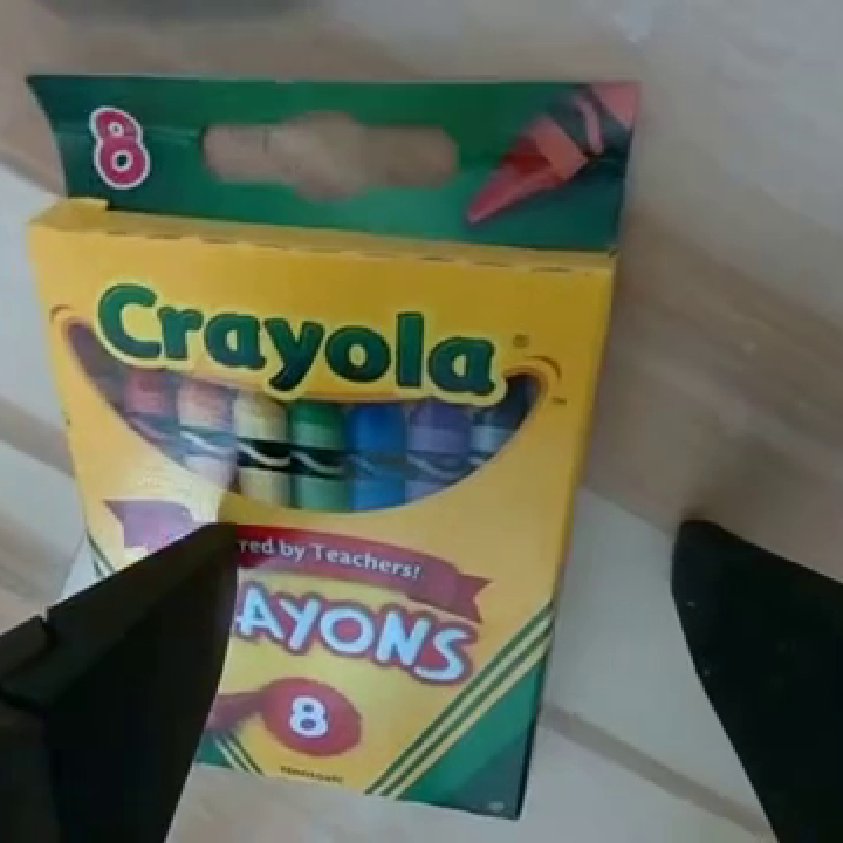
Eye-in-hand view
[request] How big is the gap between the gripper tips and the Crayola crayon box at (338, 446)?
[reply] Approx. 0.032 m.
